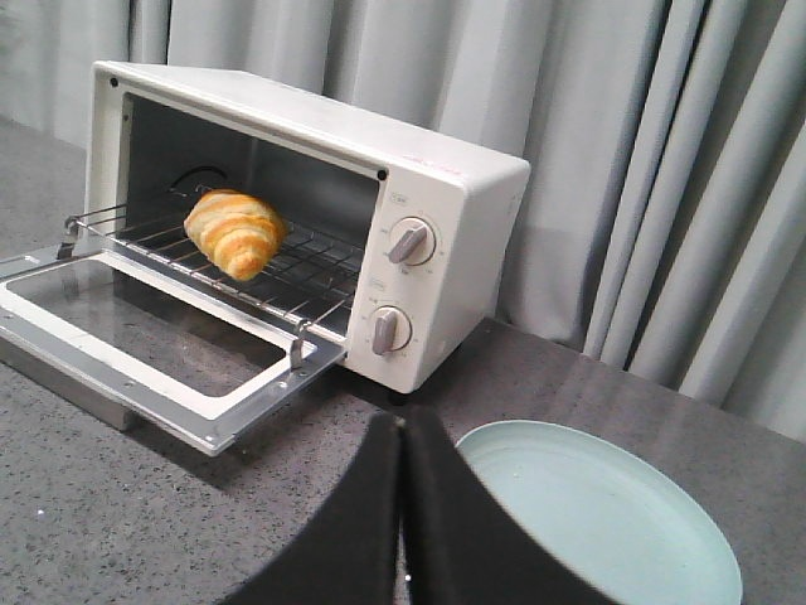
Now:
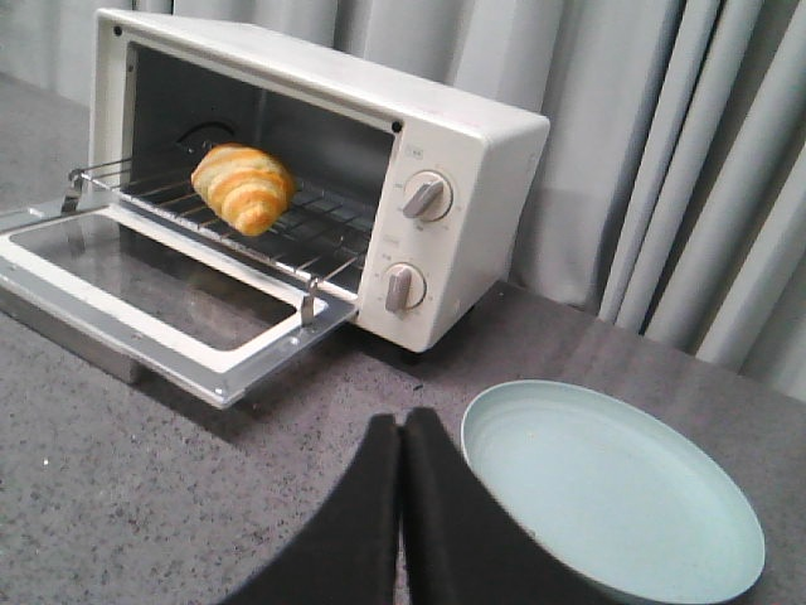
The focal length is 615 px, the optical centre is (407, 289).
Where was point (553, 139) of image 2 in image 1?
[535, 179]
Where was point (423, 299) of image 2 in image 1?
[409, 341]
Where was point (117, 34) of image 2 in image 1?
[114, 85]
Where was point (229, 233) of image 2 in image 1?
[221, 278]
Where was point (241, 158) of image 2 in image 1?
[232, 204]
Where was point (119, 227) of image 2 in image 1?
[112, 272]
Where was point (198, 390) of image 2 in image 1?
[189, 437]
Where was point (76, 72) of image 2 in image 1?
[71, 114]
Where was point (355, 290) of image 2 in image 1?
[344, 332]
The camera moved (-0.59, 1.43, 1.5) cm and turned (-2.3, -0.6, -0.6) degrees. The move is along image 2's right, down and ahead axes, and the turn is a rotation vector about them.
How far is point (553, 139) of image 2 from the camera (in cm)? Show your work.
Same point in image 1: (535, 179)
Lens distortion: small
Corrected for the turn = (535, 179) rotated by (2.3, 0.6, 0.6) degrees = (544, 154)
Shift in y = 154 - 139 = 15 px
Pixels from centre = 154 - 289 = -135 px
Depth = (focal length × move down - pixels from centre × move ahead) / shift = (615 × 1.43 - (-135) × 1.5) / 15 = (879.45 - (-202.5)) / 15 = 1081.95 / 15 = 72.1 cm
